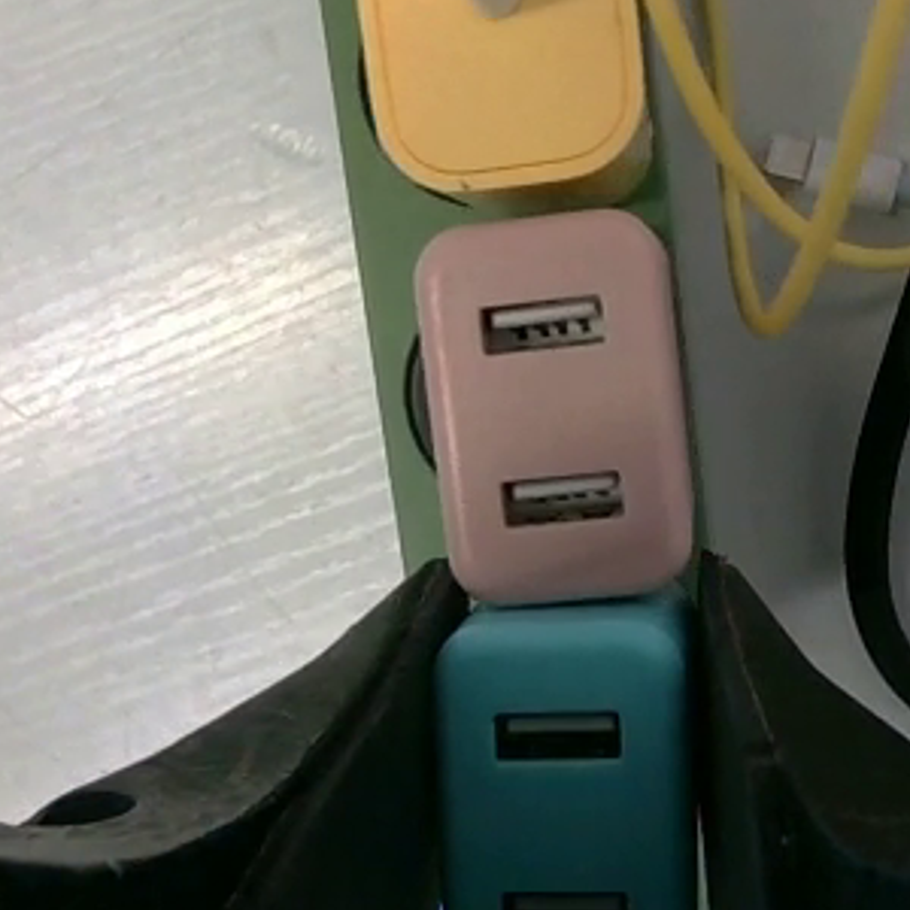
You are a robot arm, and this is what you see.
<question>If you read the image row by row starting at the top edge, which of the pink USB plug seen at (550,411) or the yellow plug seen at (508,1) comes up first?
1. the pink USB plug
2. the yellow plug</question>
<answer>2</answer>
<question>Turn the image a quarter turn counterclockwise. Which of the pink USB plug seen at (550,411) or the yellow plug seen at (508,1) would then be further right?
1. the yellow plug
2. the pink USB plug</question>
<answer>2</answer>
